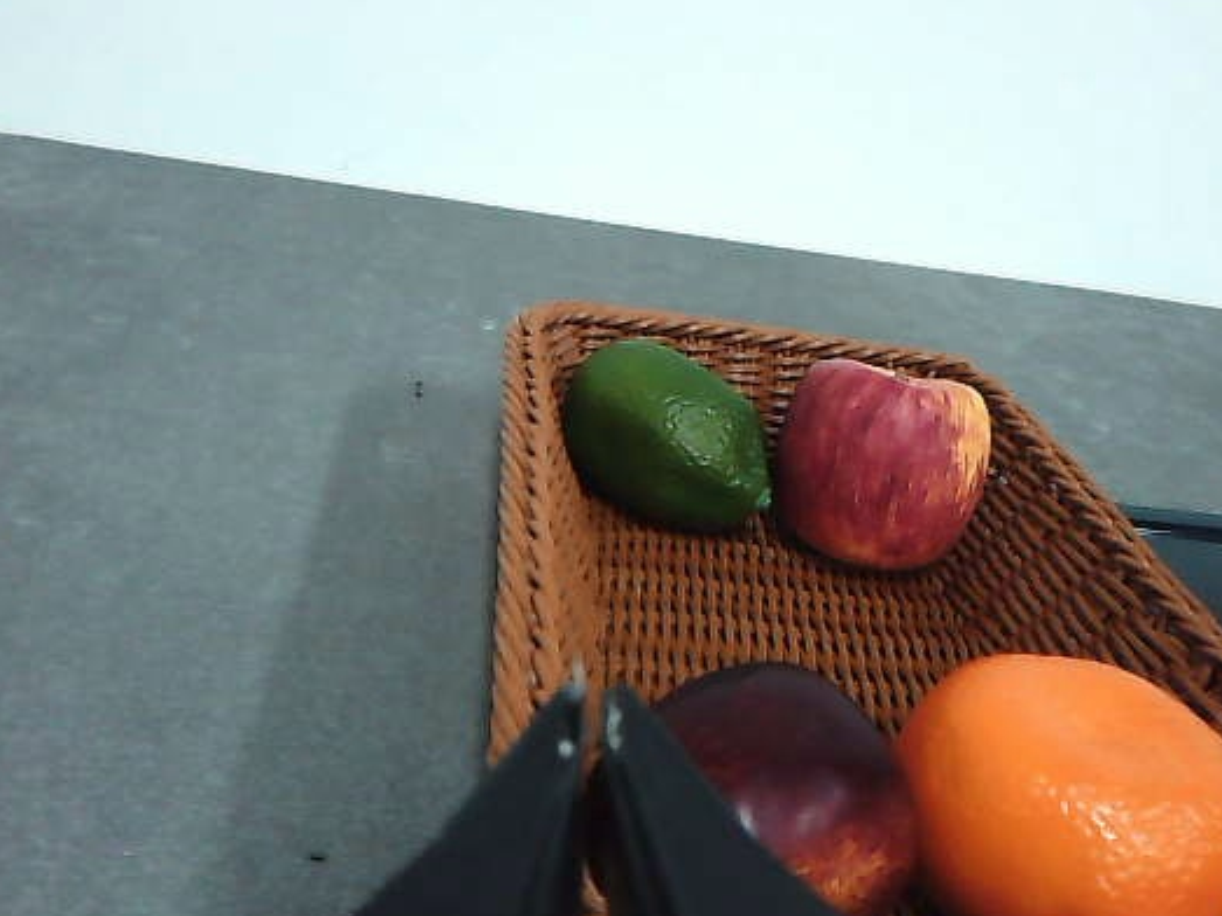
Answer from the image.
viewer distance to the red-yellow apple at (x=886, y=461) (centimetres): 34.3
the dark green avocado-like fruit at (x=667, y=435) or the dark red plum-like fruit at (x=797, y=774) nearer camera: dark red plum-like fruit
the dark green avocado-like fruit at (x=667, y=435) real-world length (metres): 0.083
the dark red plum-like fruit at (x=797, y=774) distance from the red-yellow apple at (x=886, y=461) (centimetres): 15.7
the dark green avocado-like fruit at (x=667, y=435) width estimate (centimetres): 5.9
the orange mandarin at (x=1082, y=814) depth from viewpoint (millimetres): 215
